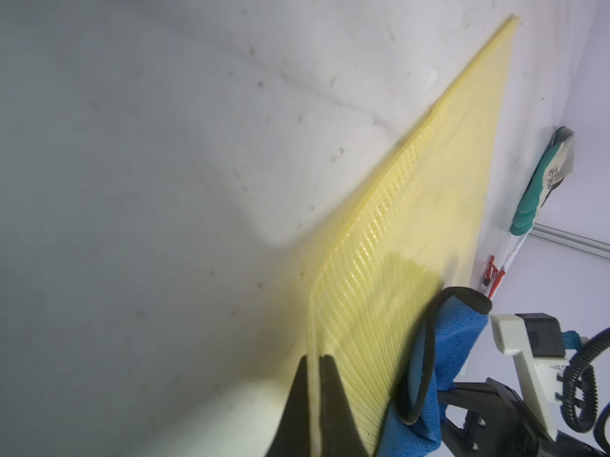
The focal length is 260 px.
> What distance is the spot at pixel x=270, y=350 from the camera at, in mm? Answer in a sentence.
Its depth is about 92 mm.
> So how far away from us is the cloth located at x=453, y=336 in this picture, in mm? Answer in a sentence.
The camera is 215 mm from the cloth located at x=453, y=336.
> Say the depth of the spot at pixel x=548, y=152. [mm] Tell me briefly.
Roughly 451 mm.
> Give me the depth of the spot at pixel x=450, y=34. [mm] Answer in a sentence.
I'd say 98 mm.
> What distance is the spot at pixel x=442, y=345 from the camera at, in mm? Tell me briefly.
About 218 mm from the camera.
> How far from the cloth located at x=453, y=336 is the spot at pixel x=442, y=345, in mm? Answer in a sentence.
That's roughly 13 mm.
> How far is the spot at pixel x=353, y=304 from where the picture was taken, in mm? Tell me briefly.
117 mm.
